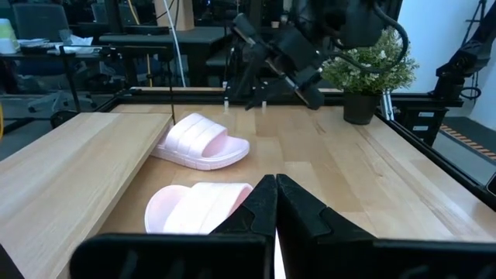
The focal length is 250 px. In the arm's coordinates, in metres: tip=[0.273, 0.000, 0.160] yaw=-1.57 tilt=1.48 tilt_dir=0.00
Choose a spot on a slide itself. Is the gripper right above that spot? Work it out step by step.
Slide itself: at (197, 146)
Where the gripper would land: below the picture
Error right in the picture ≈ -0.097 m
Error up in the picture ≈ 0.285 m
Picture right, in the arm's axes = (cos(yaw), sin(yaw)) = (cos(-1.57), sin(-1.57)) = (0.001, -1.000)
Picture up, in the arm's axes = (-sin(yaw), cos(yaw)) = (1.000, 0.001)
Move = error right × picture right + error up × picture up = -0.097 × (0.001, -1.000) + 0.285 × (1.000, 0.001) = (0.285, 0.097) m
Goal = tip + move = (0.273, 0.000) + (0.285, 0.097) = (0.558, 0.097) m
Distance to move = √(0.285² + 0.097²) = 0.301 m
Lined up (within 0.02 m)? 0.301 ≥ 0.02, so no
